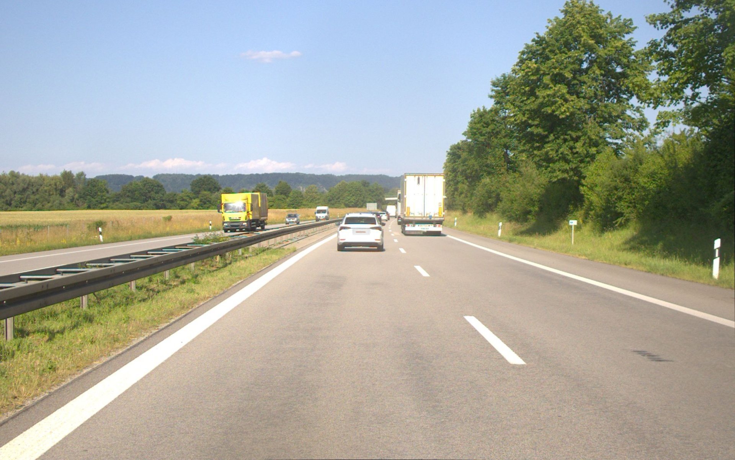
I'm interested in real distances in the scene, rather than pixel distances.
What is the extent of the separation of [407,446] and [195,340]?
6877 mm

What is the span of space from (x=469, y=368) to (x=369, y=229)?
3538 cm

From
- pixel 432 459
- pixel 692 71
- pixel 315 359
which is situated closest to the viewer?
pixel 432 459

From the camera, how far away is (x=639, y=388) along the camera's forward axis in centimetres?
1144

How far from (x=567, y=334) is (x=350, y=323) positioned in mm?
2937

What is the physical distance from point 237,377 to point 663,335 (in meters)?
6.71

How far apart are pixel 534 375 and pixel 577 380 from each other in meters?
0.55

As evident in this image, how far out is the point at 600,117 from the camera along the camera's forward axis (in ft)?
240

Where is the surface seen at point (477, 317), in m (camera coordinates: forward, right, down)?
(18.79, 1.62, 1.31)

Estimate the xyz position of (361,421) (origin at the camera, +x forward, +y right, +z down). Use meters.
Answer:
(9.47, -0.02, 1.41)

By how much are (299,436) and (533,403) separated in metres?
2.36

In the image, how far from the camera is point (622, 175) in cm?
5806

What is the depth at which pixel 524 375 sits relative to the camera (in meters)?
12.3

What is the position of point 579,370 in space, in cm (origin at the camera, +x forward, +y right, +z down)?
(1276, 208, 140)

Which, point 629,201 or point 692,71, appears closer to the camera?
point 692,71

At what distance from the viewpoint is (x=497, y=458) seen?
8.13m

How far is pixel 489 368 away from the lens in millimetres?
12680

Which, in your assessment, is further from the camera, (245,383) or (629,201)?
(629,201)

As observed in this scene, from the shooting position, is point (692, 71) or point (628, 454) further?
point (692, 71)

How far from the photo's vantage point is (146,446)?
8.41 meters

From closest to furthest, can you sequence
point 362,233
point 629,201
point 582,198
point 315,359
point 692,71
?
point 315,359 < point 692,71 < point 362,233 < point 629,201 < point 582,198

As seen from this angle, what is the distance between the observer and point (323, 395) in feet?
35.2

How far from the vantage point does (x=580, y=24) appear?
72.8 meters
